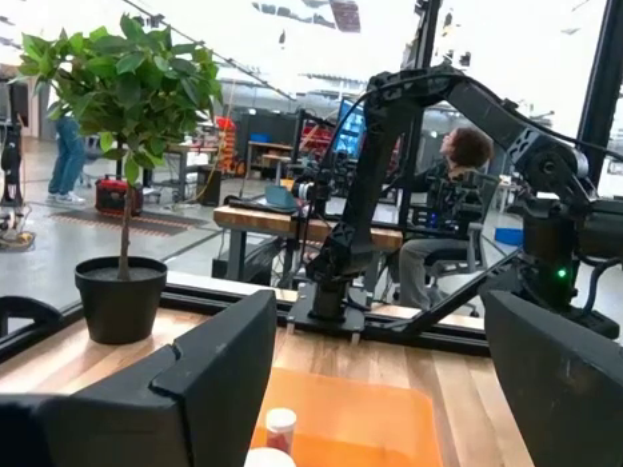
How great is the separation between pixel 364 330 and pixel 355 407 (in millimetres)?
264

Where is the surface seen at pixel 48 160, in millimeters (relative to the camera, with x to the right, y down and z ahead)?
(-3441, -956, 5974)

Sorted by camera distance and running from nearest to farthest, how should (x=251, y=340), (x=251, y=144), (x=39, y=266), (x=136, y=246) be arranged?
1. (x=251, y=340)
2. (x=39, y=266)
3. (x=136, y=246)
4. (x=251, y=144)

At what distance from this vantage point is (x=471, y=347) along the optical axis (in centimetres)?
70.4

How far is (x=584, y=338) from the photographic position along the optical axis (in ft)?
0.240

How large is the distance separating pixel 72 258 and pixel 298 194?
2702 millimetres

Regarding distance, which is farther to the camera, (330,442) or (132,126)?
(132,126)

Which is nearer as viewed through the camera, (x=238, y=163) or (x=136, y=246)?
(x=136, y=246)

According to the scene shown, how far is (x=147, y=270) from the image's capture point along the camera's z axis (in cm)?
68.7

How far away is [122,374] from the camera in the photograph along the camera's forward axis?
6.6cm

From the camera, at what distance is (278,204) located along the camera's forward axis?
215.5cm

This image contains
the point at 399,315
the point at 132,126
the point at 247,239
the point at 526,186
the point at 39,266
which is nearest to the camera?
the point at 526,186

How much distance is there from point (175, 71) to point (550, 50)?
4623mm

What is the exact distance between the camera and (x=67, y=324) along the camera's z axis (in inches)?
26.30

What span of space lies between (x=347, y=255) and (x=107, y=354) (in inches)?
14.52

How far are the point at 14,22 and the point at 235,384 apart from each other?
591.1 centimetres

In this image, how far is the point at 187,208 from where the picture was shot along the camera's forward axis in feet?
19.053

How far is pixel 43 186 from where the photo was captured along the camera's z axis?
571.6 centimetres

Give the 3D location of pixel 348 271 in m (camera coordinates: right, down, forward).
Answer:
(0.063, 0.063, 0.712)

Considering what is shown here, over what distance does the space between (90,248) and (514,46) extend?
4.531 metres

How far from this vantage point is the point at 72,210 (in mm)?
5428

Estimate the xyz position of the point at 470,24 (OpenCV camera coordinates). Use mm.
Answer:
(1599, -2103, 4214)
